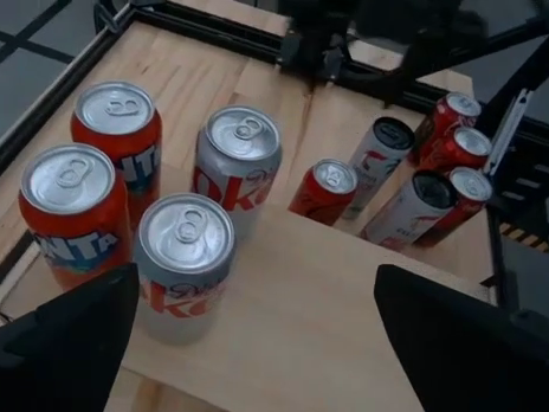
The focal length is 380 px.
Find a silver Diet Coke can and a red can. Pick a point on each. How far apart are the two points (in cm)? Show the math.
Silver Diet Coke can: pixel (382, 149), depth: about 46.4 cm
Red can: pixel (324, 194), depth: about 45.4 cm
Gap across the image: about 9.2 cm
Depth gap = 46.4 - 45.4 = 1.0 cm
Total distance = sqrt(gap across the image^2 + depth gap^2) = sqrt(9.2^2 + 1.0^2) = 9.3 cm
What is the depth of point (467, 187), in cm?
48.5
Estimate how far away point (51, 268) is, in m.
0.271
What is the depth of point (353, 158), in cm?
51.4
